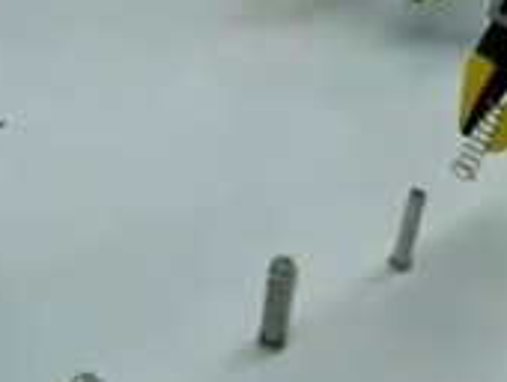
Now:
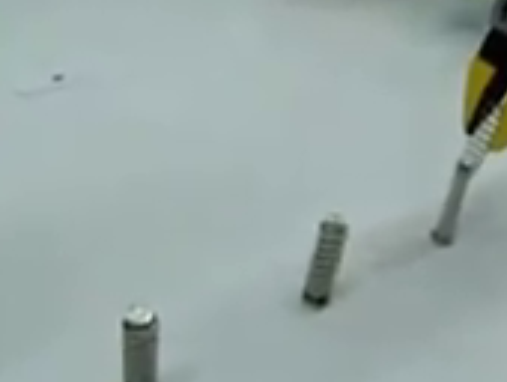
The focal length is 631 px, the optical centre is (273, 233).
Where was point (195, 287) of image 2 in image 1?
[150, 339]
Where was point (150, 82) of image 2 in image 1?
[94, 120]
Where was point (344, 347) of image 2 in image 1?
out of view
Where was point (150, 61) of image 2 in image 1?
[94, 98]
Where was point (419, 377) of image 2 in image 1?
out of view
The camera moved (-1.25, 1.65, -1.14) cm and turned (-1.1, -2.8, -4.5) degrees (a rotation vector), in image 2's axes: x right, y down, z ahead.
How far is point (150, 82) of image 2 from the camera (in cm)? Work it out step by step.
In image 1: (94, 120)
Lens distortion: too large to triangulate
Depth ≈ 57.4 cm
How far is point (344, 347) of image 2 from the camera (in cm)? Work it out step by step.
In image 1: out of view, so can't triangulate
Depth ≈ 33.8 cm
